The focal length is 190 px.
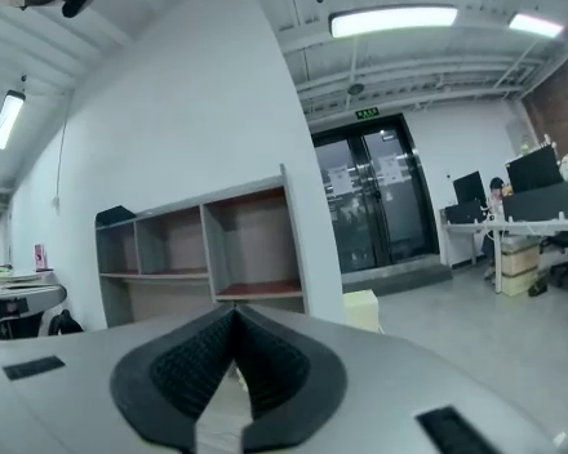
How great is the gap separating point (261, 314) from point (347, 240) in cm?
330.5

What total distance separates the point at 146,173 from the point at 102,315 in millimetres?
930

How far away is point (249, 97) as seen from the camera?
2.081ft

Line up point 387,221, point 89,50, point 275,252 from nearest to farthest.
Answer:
point 275,252, point 89,50, point 387,221

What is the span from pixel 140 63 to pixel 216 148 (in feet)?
3.149

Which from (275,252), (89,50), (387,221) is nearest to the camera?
(275,252)

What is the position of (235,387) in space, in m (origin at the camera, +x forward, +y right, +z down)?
(0.482, -0.115, 0.479)

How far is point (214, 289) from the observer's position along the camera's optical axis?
524mm

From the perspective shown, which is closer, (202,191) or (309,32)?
(202,191)

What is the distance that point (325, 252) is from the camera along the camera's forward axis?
1.977 feet

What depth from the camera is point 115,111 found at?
0.771m

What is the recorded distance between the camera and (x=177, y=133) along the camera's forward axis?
2.246 ft

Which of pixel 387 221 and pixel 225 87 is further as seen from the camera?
pixel 387 221

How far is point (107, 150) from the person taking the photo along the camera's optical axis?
775mm

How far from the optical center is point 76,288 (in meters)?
0.864

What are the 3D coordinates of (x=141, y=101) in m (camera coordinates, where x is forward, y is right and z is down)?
(0.727, -0.739, -0.685)

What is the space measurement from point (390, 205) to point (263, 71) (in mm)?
3089

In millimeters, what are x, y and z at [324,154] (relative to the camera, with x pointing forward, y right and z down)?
(3248, 730, -1228)

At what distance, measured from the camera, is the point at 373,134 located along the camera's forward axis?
3117 millimetres

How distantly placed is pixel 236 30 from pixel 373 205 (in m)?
3.065

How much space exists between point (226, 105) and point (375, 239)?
3.110 meters

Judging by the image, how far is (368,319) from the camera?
137.7 centimetres

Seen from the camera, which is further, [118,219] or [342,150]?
[342,150]
